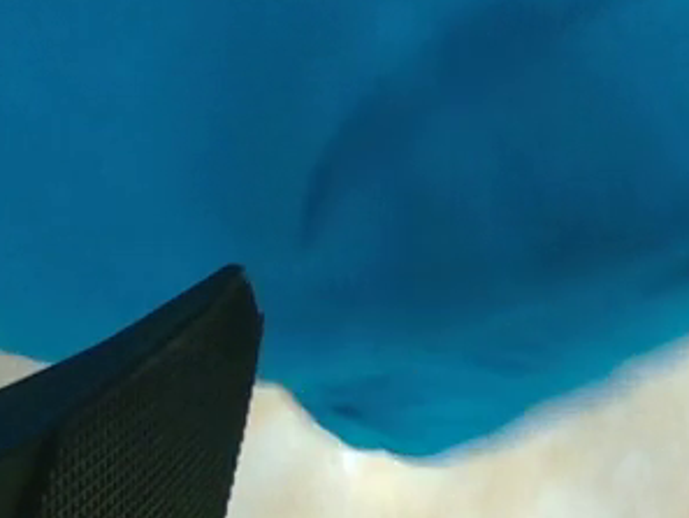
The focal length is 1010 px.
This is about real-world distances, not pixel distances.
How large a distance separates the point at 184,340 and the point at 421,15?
0.179m

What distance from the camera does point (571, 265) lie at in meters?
0.287

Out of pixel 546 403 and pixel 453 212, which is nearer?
pixel 453 212

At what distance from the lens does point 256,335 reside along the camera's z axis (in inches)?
5.95

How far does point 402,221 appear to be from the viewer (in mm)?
285

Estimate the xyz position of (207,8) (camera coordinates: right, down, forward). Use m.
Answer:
(-0.036, -0.067, 0.271)

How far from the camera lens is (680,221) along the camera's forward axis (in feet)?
0.942

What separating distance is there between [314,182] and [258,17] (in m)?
0.047

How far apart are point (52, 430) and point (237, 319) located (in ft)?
0.164

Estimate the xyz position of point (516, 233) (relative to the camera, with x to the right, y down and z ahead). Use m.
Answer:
(0.050, -0.007, 0.286)

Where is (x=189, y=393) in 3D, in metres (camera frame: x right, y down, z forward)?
(-0.017, 0.015, 0.120)

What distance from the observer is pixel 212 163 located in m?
0.280

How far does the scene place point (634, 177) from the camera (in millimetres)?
286

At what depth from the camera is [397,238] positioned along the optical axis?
0.285 metres

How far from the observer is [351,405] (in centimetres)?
31.1

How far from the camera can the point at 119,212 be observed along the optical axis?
0.281m

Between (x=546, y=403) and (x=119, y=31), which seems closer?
(x=119, y=31)

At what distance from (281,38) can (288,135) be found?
2.6cm

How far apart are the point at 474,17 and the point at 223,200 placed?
0.281 ft

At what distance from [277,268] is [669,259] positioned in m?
0.113

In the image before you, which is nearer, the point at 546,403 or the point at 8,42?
the point at 8,42
